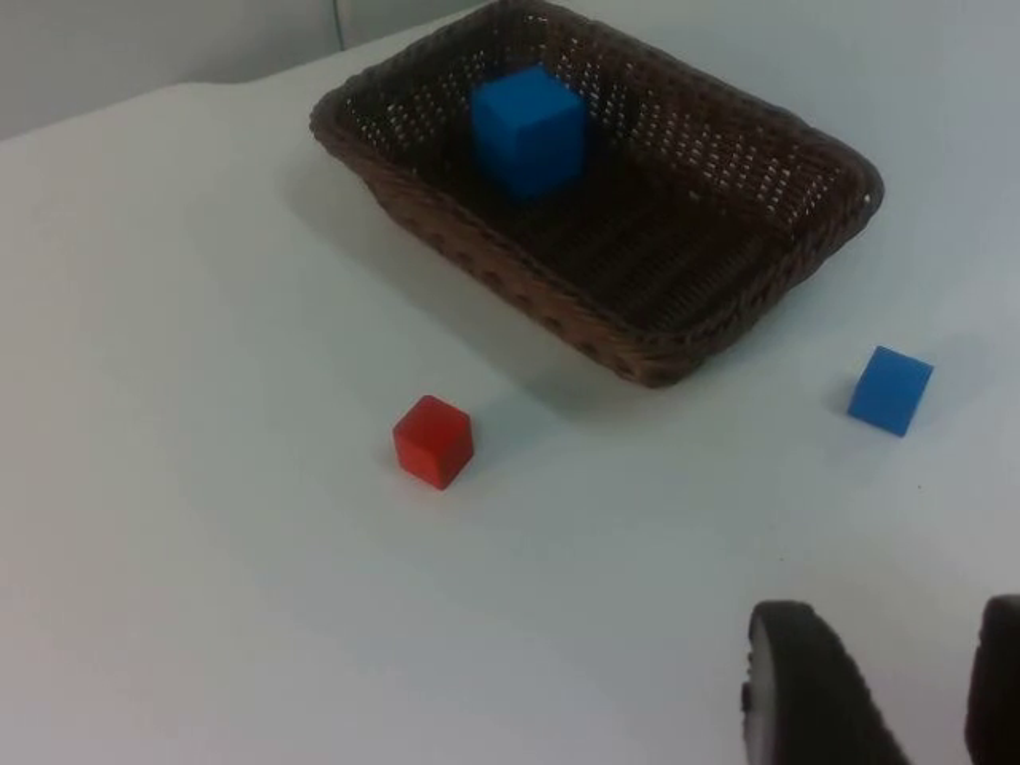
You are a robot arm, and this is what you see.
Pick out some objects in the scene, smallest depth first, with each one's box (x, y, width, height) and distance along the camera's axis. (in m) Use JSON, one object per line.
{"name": "red cube", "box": [394, 395, 79, 94], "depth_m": 0.463}
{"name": "blue cube", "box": [848, 346, 86, 91], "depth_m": 0.485}
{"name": "blue cube", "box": [472, 67, 113, 134], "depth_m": 0.558}
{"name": "brown wicker basket", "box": [311, 0, 572, 387], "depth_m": 0.596}

